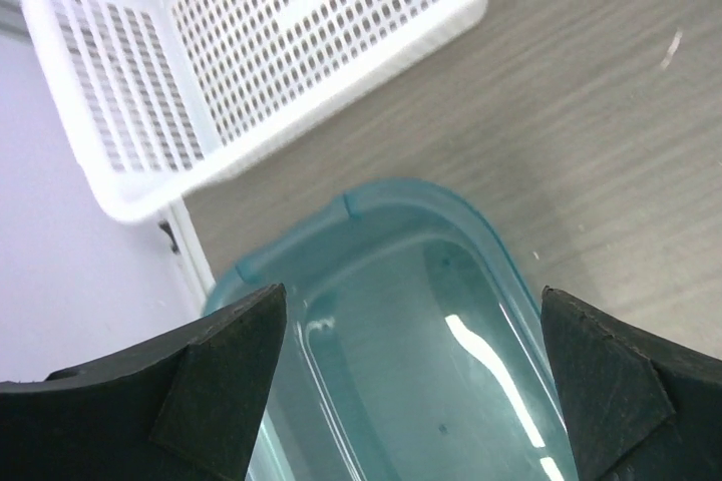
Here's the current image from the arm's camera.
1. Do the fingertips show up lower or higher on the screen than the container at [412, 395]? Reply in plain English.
In the image, the fingertips appear higher than the container at [412, 395].
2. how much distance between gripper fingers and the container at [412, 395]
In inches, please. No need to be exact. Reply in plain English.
Straight-line range from the fingertips to the container at [412, 395]: 9 inches.
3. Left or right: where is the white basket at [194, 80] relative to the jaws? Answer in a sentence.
To grasp the white basket at [194, 80], the jaws have to slide left.
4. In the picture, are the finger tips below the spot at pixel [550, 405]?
No.
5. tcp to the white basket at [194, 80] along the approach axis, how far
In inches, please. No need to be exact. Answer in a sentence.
The axial distance from the jaws to the white basket at [194, 80] is 12 inches.
